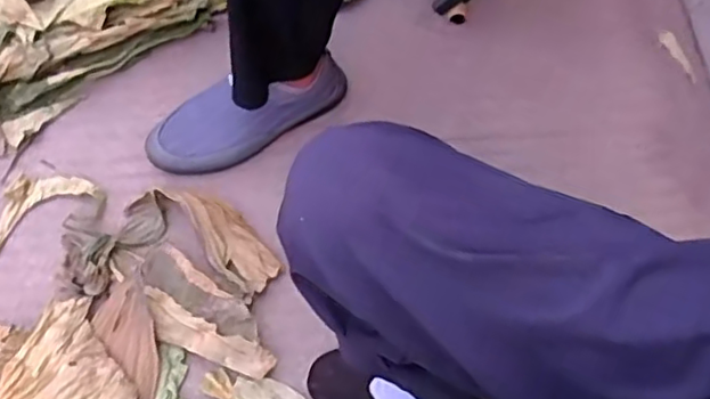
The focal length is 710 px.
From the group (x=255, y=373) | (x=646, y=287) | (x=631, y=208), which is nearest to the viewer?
(x=646, y=287)

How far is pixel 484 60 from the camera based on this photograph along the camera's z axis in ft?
3.165

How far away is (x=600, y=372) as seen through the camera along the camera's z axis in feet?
1.312

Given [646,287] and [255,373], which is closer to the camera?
[646,287]

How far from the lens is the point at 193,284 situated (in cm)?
81.6

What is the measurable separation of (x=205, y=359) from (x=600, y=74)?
0.618 m

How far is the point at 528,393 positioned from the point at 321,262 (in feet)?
0.482

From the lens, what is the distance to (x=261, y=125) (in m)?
0.894

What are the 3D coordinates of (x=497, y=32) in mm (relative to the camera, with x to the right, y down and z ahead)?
(194, -226, 981)

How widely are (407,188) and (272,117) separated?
0.525m

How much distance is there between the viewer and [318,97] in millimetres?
897

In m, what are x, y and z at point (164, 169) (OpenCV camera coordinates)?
(-0.240, -0.038, 0.900)

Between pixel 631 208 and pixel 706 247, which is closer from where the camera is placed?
pixel 706 247

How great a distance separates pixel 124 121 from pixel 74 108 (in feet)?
0.246

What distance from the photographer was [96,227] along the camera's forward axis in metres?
0.883

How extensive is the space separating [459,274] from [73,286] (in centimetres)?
58.5

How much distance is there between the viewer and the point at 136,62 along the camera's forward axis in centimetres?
99.7

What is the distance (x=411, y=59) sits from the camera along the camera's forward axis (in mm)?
980

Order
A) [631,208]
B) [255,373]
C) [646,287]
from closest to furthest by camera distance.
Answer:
[646,287] < [255,373] < [631,208]

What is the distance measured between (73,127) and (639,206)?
739 mm

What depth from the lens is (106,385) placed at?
758mm

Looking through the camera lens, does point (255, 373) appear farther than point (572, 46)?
No

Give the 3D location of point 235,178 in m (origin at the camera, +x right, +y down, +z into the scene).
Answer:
(-0.153, -0.027, 0.913)
